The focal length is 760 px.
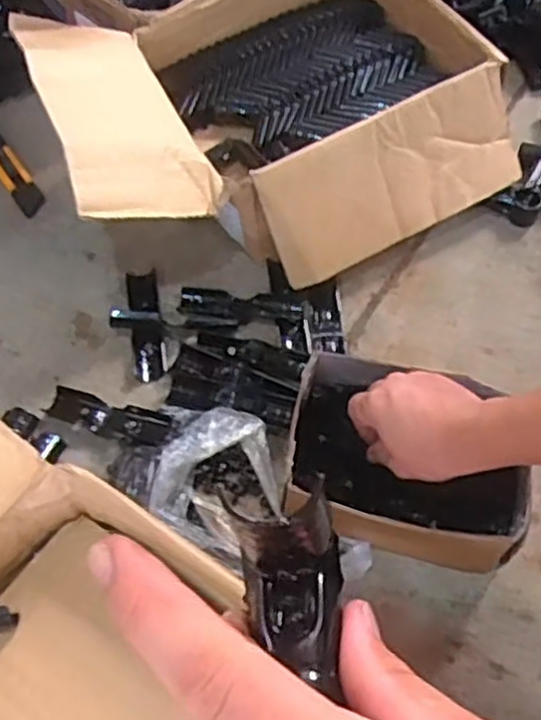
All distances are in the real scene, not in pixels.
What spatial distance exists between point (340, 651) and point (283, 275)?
0.591 metres

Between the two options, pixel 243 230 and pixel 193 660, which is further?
pixel 243 230

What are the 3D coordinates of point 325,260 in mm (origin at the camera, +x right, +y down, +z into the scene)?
(56, -103, 775)

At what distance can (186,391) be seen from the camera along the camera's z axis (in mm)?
749

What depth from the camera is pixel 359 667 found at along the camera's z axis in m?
0.242

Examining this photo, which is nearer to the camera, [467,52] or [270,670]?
[270,670]

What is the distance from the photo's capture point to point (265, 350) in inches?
30.13

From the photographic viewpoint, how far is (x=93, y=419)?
29.65 inches

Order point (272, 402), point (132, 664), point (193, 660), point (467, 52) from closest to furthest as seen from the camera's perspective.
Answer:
1. point (193, 660)
2. point (132, 664)
3. point (272, 402)
4. point (467, 52)

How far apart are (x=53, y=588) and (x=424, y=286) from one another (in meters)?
0.473

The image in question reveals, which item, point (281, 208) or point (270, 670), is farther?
point (281, 208)

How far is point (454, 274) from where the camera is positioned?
829 mm

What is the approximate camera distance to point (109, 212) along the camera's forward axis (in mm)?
686

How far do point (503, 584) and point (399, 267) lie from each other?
13.53 inches

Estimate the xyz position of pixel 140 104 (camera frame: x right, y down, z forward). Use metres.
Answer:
(-0.133, -0.264, 0.771)

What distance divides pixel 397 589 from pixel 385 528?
81 millimetres

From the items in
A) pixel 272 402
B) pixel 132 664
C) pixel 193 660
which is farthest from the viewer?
pixel 272 402

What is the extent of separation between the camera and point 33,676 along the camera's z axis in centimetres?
61.1

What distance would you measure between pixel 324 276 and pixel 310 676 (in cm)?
57.4

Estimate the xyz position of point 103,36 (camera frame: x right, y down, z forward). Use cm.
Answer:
(-18.4, -35.6, 82.0)

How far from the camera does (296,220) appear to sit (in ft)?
2.470

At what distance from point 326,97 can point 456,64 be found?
0.524 feet

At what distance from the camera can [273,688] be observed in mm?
184
